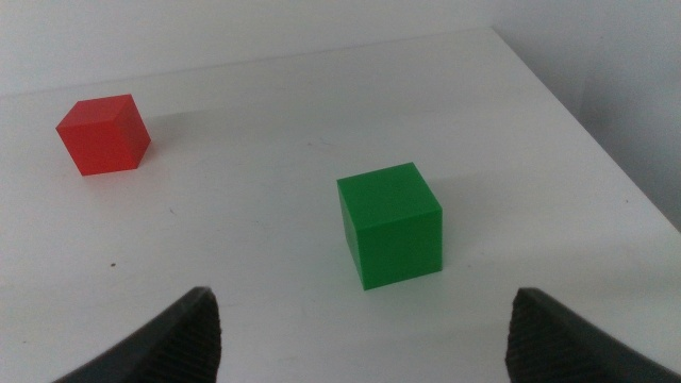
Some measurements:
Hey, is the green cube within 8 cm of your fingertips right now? No
